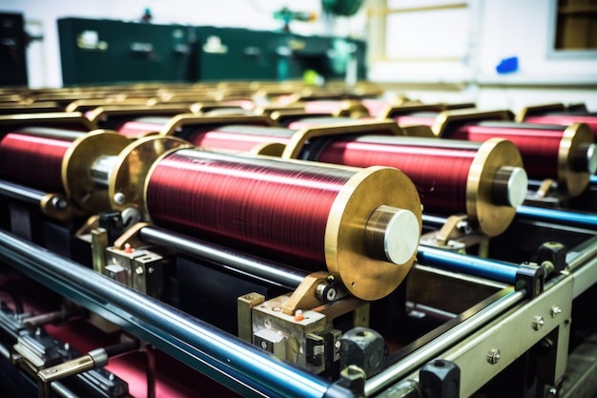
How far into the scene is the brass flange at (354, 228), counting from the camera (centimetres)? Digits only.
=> 87.2
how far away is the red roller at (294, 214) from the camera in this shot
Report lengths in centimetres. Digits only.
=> 91.1
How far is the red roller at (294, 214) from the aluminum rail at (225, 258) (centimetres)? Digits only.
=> 10.2
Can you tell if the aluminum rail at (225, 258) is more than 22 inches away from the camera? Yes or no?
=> yes
